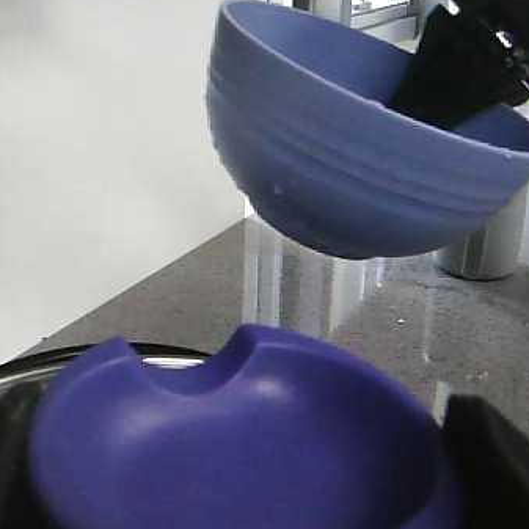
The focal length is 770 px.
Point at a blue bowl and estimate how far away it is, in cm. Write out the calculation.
Position in the image: (360, 181)
Edge pixels: (208, 70), (488, 219)
Size in the image = √((488 - 208)² + (219 - 70)²) = 317 px
True size ≈ 12.9 cm
Distance = focal length · true size / size in the image = 770 · 12.9 / 317 = 31.3 cm
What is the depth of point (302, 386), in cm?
11.9
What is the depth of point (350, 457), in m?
0.11
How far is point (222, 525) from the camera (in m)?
0.10
